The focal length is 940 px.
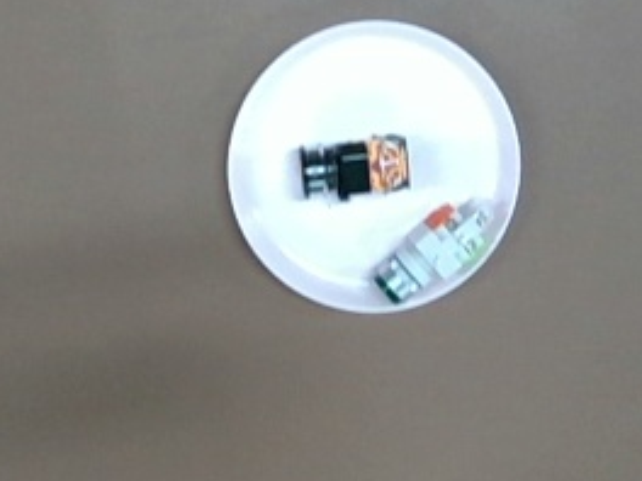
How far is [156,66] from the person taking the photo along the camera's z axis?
59.6 centimetres

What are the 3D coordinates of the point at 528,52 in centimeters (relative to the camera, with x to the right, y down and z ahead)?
(13.2, -12.1, 60.6)

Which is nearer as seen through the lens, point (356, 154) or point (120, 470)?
point (356, 154)

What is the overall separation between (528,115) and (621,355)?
17.2cm

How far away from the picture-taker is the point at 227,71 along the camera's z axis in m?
0.599

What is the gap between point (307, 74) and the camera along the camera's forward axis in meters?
0.599

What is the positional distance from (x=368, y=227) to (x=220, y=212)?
9.7 centimetres

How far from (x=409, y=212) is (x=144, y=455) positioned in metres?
0.242

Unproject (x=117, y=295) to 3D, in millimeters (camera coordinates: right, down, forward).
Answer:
(-135, 36, 620)

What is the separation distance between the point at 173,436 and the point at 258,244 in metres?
0.147

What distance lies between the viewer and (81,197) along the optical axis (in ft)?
1.994

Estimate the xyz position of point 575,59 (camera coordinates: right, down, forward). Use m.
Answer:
(0.161, -0.116, 0.608)

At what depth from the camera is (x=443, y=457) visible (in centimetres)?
65.0

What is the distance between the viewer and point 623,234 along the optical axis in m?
0.629

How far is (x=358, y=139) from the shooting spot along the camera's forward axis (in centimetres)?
60.9

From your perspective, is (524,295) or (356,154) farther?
(524,295)

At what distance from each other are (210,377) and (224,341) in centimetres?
2.7

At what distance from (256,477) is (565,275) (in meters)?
0.246

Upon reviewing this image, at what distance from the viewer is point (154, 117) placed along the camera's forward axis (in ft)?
1.973

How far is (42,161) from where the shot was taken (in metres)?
0.602
